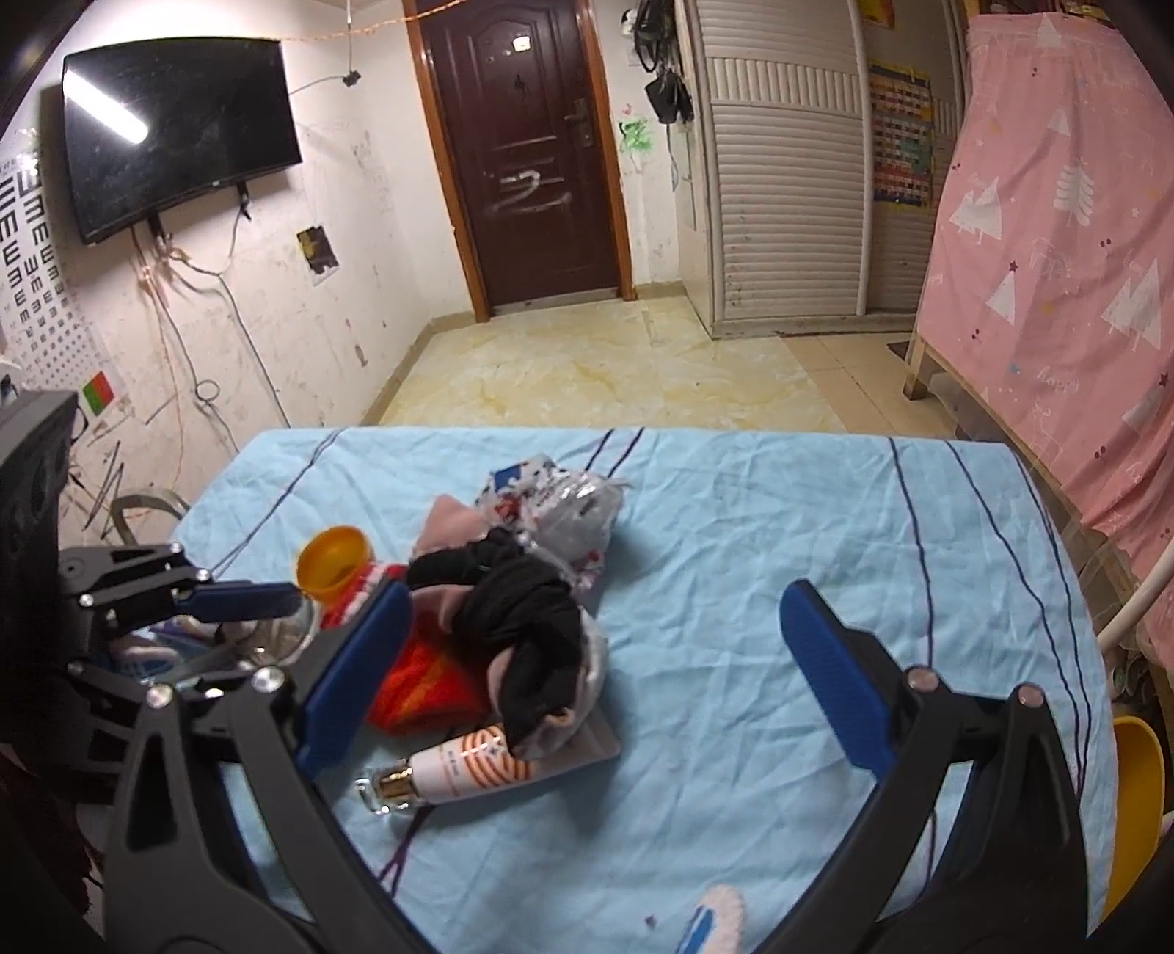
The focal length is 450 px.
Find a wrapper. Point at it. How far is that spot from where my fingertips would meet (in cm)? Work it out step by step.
Where the fingertips would meet: at (599, 587), depth ≈ 12.9 cm
Wrapper: at (566, 507), depth ≈ 18.0 cm
Forward = object depth − fingertip depth = 18.0 − 12.9 = 5.1 cm
Right of the fingertips ≈ -1.3 cm
Down from the fingertips ≈ -1.9 cm
Distance = √(forward² + right² + down²) = √(5.1² + (-1.3)² + (-1.9)²) = 5.6 cm
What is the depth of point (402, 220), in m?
2.01
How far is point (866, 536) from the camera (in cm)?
17.1
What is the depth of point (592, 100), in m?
1.68
